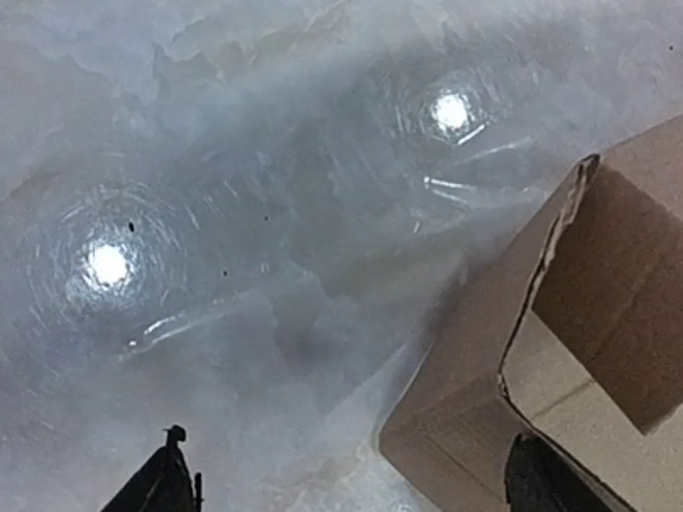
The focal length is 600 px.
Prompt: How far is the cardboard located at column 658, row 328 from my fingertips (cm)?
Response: 6.8 centimeters

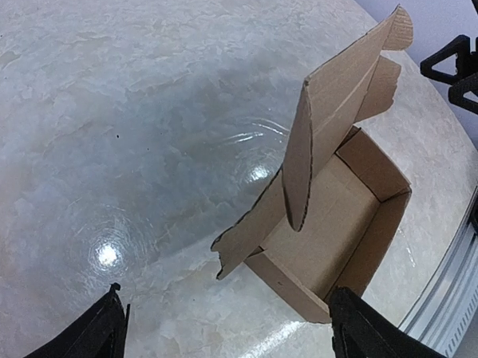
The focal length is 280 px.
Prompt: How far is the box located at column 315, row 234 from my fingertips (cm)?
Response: 19.8 centimeters

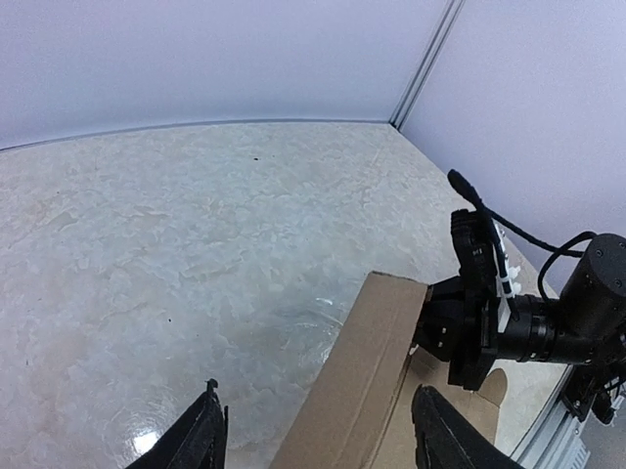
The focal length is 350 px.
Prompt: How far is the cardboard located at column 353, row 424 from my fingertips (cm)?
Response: 9.4 centimeters

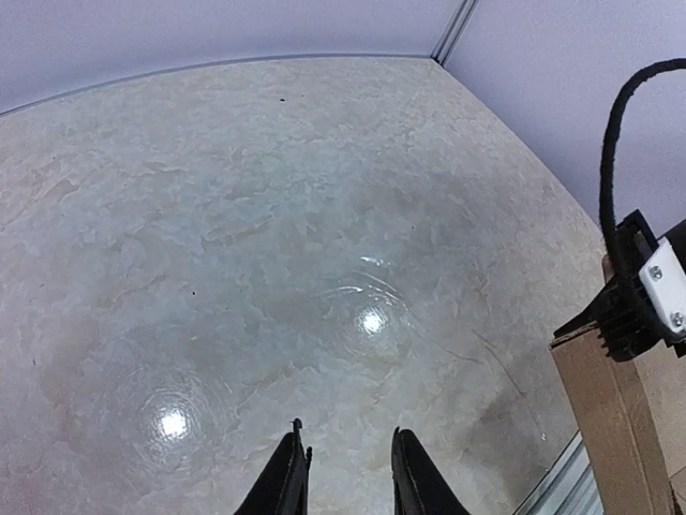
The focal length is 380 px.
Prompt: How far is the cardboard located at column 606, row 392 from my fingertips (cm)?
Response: 19.0 centimeters

